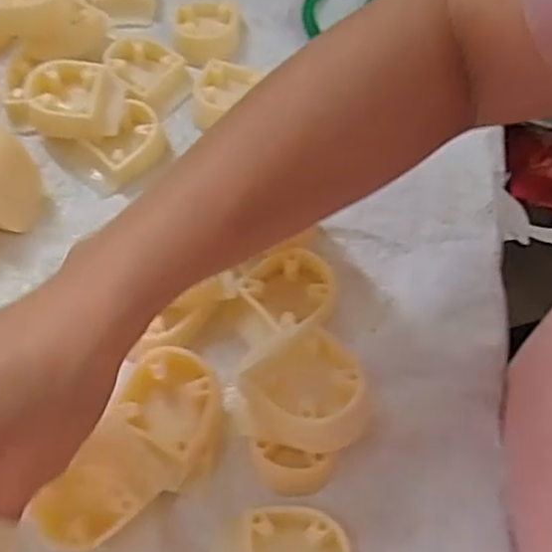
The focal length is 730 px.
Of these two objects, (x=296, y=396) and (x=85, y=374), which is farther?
(x=296, y=396)

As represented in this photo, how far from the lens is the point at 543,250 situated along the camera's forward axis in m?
1.332

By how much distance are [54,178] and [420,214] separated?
23.4cm

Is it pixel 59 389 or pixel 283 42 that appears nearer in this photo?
pixel 59 389

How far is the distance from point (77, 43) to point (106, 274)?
28.7 centimetres

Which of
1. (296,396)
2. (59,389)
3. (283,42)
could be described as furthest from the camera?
(283,42)

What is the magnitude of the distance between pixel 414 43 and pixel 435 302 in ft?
0.554

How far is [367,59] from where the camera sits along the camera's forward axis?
294 mm

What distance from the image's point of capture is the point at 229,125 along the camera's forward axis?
290mm

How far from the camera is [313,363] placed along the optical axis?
0.343 meters

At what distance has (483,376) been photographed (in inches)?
15.85

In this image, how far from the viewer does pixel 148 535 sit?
1.130 feet

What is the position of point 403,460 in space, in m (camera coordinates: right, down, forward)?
(0.063, 0.093, 0.374)

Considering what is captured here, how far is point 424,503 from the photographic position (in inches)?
14.38

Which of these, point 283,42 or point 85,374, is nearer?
point 85,374

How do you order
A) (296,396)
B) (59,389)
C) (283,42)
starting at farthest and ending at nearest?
(283,42), (296,396), (59,389)

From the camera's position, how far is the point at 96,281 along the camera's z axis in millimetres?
257

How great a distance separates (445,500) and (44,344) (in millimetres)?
222

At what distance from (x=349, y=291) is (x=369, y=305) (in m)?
0.014

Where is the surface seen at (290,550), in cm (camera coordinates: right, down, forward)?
(0.6, 12.5, 33.3)

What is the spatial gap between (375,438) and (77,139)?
10.27 inches

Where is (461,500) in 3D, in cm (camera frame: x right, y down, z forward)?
(9.0, 11.1, 37.0)

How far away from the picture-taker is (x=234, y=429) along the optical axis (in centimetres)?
36.2
